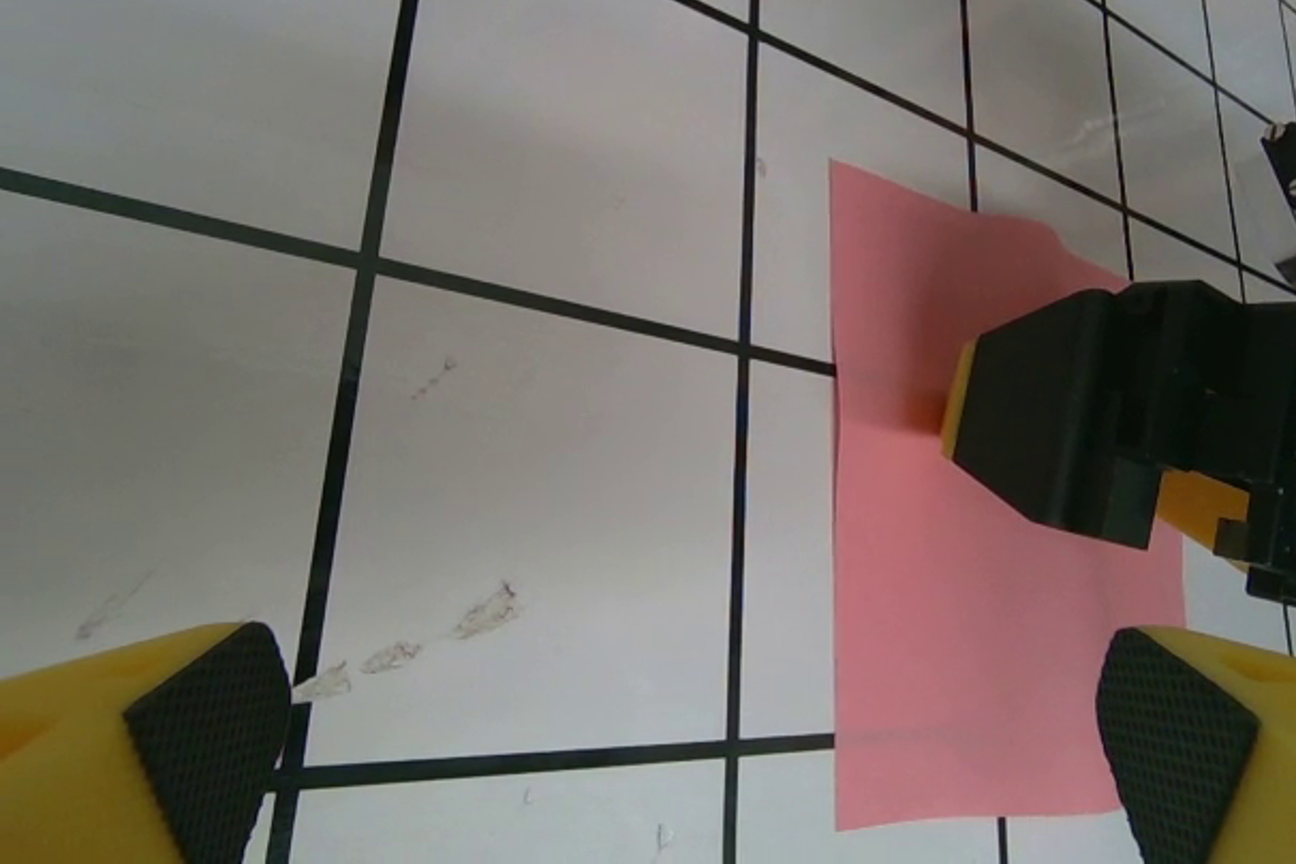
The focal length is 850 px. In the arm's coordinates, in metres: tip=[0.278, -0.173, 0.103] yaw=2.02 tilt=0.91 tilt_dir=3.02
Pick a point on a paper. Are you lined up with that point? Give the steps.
Paper: at (1006, 608)
Going straight down, the gripper lands at: (420, 626)
Gap right in the image ≈ 0.185 m
Gap up in the image ≈ 0.002 m
Image right, in the arm's axes = (cos(yaw), sin(yaw)) = (cos(2.02), sin(2.02)) = (-0.434, 0.901)
Image up, in the arm's axes = (-sin(yaw), cos(yaw)) = (-0.901, -0.434)
Move = gap right · image right + gap up · image up = 0.185 · (-0.434, 0.901) + 0.002 · (-0.901, -0.434) = (-0.082, 0.166) m
Target = tip + move = (0.278, -0.173) + (-0.082, 0.166) = (0.196, -0.007) m
Length of the move = √((-0.082)² + 0.166²) = 0.185 m
Lined up (within 0.02 m)? 0.185 ≥ 0.02, so no
